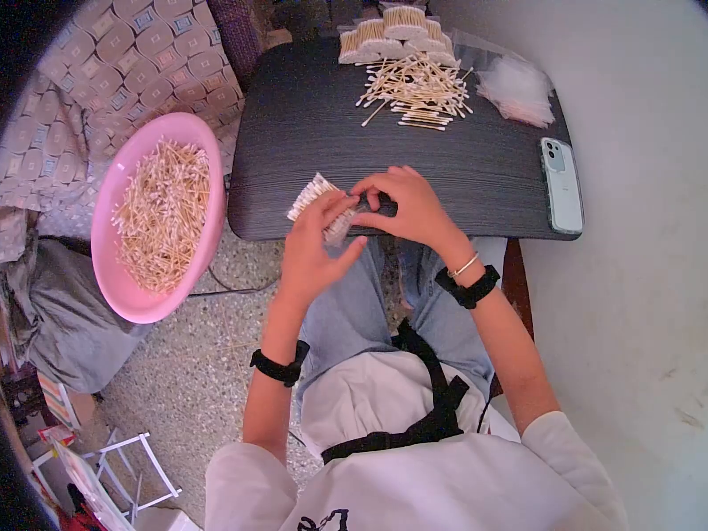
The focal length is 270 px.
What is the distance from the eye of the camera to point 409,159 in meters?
0.354

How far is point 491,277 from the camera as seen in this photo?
12.12 inches

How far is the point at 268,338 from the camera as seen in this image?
0.315m

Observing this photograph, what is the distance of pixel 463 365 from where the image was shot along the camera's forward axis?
394 mm

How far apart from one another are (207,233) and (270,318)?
0.146 metres

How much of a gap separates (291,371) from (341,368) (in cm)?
10.0

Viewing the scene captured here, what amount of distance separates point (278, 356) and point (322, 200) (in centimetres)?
19.5

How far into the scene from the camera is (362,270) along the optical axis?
42.0 centimetres

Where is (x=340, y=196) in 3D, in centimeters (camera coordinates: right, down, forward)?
(-1.7, -8.4, 32.6)

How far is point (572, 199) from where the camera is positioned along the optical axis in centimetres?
33.1

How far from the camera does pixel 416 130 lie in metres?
0.356

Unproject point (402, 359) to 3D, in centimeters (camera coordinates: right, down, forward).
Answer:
(7.3, 14.5, 39.7)

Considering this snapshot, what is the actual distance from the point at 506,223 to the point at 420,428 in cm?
31.6

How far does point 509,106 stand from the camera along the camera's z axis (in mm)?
342

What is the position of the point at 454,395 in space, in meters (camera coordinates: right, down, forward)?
(0.147, 0.195, 0.353)

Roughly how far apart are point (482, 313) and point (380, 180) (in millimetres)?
207

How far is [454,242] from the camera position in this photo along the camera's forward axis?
1.020 ft
